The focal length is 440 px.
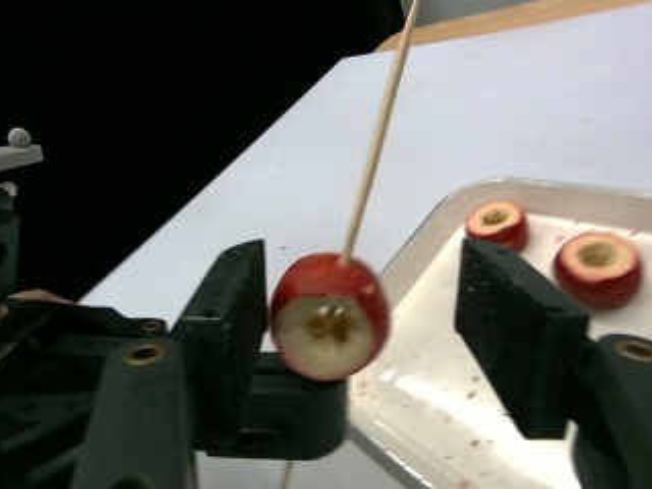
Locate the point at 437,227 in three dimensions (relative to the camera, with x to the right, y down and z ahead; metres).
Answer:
(0.062, -0.010, 0.249)

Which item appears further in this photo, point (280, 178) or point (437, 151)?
point (280, 178)

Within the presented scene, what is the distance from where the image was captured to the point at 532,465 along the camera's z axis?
0.153 m

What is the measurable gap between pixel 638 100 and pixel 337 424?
10.29 inches

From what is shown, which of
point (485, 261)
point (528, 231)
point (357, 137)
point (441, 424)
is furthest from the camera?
point (357, 137)

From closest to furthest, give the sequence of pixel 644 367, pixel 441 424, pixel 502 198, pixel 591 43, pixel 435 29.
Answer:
pixel 644 367
pixel 441 424
pixel 502 198
pixel 591 43
pixel 435 29

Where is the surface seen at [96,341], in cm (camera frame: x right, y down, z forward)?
(-7.2, 3.0, 13.8)

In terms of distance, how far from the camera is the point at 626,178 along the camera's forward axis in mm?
221

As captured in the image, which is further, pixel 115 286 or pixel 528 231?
pixel 115 286

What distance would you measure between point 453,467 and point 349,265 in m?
0.106

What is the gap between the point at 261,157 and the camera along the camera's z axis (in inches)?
19.36

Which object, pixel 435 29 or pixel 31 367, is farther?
pixel 435 29

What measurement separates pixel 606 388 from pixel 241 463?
0.198 m

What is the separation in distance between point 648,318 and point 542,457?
67 mm

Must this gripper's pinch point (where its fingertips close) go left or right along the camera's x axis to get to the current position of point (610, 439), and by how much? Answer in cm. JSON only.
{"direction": "right", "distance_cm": 3.0}

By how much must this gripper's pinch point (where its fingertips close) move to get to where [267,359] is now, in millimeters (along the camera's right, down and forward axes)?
(-25, 26, 14)

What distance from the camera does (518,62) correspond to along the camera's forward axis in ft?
1.166

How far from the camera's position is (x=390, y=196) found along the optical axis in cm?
31.5

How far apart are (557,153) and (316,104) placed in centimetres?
32.0

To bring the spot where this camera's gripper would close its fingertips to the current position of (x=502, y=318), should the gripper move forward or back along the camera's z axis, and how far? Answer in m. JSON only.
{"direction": "back", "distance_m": 0.029}

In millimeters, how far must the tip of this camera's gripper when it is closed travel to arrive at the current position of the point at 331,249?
194

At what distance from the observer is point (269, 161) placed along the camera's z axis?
1.545ft

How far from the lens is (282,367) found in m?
0.123

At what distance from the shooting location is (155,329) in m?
0.151

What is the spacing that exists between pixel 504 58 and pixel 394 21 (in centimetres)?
112.5

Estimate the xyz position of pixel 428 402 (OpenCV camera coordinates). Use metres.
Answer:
(0.044, 0.067, 0.188)

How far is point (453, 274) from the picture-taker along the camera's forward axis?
232 millimetres
